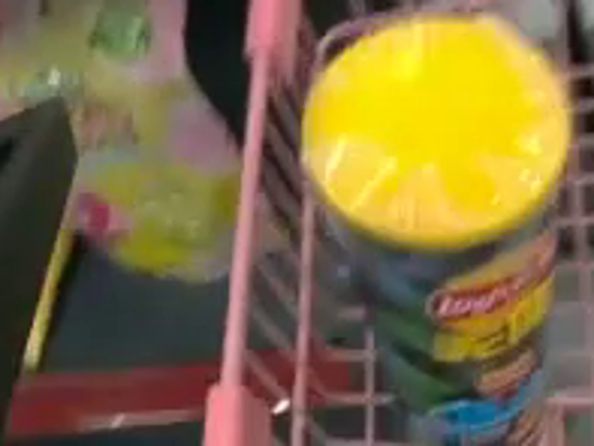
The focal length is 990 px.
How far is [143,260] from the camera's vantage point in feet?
2.055

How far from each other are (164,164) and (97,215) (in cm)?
7.6

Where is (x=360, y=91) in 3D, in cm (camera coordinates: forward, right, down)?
(25.4, 1.7, -3.4)

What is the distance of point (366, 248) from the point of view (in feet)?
0.841

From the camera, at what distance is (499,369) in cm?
32.5

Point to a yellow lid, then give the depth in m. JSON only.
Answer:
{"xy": [438, 224], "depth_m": 0.237}

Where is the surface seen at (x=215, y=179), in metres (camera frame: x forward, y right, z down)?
(0.557, -0.044, -0.025)

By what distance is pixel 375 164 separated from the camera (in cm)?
24.4

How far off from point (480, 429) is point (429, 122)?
0.166 meters

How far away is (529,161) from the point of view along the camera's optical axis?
23.8 centimetres

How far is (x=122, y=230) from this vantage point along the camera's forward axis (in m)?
0.606

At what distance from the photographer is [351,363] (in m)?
0.600

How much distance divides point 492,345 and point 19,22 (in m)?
0.339

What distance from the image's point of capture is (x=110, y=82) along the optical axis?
517 mm
